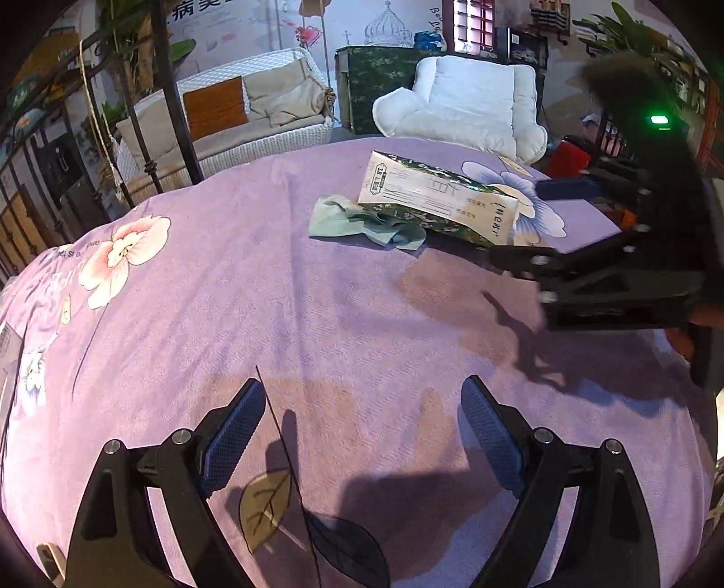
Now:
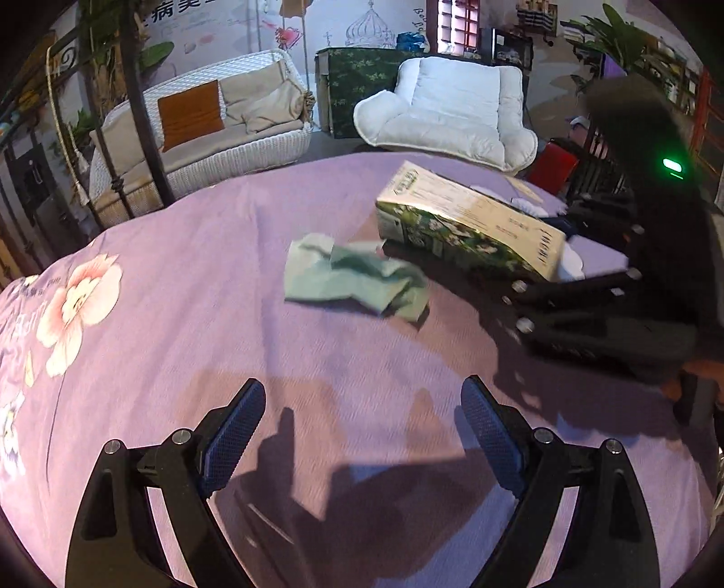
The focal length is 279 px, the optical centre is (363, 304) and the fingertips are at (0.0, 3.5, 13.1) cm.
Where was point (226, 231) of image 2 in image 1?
[261, 193]
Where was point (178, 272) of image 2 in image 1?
[220, 223]
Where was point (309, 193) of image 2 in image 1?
[333, 167]
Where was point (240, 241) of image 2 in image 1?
[273, 200]
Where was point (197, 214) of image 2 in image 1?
[235, 181]
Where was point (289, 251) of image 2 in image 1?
[315, 206]
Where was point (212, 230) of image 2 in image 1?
[249, 193]
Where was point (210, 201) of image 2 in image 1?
[246, 173]
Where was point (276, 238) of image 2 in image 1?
[304, 198]
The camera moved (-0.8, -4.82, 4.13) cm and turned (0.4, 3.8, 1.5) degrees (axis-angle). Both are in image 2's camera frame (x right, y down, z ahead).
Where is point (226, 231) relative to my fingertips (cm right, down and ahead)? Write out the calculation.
Same point in image 1: (261, 193)
Lens distortion: too large to triangulate
Depth ~ 21.5 cm
Right of the camera ~ -12.0 cm
Down from the camera ~ -6.3 cm
From the fingertips = (right, down, depth) - fingertips = (-12.0, -6.3, 21.5) - (0.0, 3.5, 13.1) = (-12.0, -9.8, 8.4) cm
If I closed now, would that point be between the fingertips? no
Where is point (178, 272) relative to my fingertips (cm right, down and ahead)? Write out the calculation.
Same point in image 1: (220, 223)
Lens distortion: too large to triangulate
Depth ~ 19.0 cm
Right of the camera ~ -15.1 cm
Down from the camera ~ -2.5 cm
From the fingertips = (right, down, depth) - fingertips = (-15.1, -2.5, 19.0) - (0.0, 3.5, 13.1) = (-15.1, -6.0, 5.9) cm
If I closed now, would that point be between the fingertips? no
